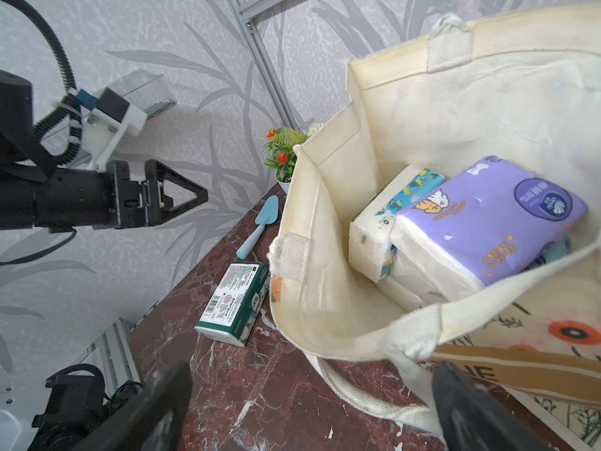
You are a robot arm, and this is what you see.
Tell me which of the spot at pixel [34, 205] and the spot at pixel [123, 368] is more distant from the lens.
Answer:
The spot at pixel [123, 368].
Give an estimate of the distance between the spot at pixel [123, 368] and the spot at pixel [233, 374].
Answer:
Close to 29.9 centimeters.
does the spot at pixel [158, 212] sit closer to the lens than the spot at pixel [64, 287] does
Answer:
Yes.
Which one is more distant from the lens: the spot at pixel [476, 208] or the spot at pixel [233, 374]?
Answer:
The spot at pixel [233, 374] lies farther out.
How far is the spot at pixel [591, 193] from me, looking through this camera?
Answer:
I'd say 20.7 centimeters.
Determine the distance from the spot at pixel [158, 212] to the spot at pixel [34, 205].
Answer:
~9.7 centimeters
